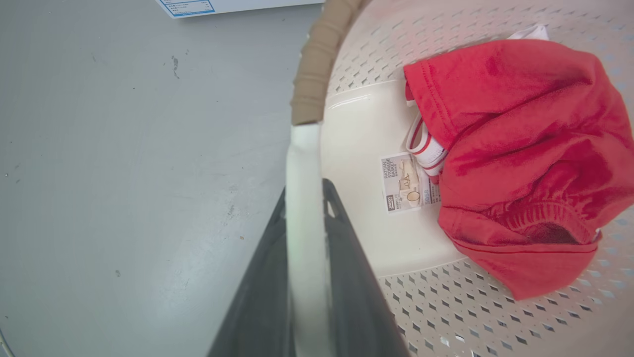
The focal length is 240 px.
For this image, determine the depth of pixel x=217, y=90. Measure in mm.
445 millimetres.
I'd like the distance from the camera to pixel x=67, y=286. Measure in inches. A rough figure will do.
17 inches.
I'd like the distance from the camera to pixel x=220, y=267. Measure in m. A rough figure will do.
0.45 metres.
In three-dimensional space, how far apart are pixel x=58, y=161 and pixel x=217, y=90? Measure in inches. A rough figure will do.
13 inches.
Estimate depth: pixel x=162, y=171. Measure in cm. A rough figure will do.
45 centimetres.
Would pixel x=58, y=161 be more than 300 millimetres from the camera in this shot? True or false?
True.
